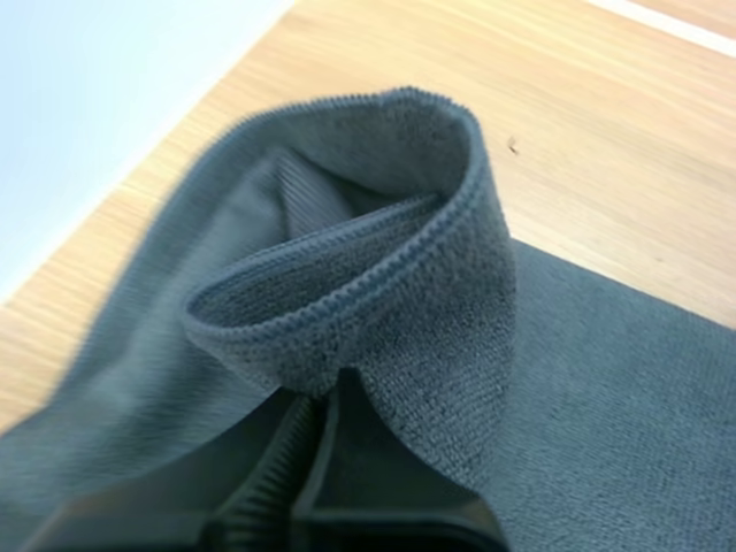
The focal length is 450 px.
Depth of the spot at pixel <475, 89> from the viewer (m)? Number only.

0.231

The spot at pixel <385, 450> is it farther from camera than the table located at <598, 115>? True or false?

false

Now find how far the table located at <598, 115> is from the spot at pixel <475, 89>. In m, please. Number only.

0.064

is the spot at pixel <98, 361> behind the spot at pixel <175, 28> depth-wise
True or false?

false

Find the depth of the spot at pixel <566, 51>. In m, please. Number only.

0.244

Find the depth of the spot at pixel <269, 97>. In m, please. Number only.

0.223

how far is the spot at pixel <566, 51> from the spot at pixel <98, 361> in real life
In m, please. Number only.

0.271

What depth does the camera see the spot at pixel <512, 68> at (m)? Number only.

0.237

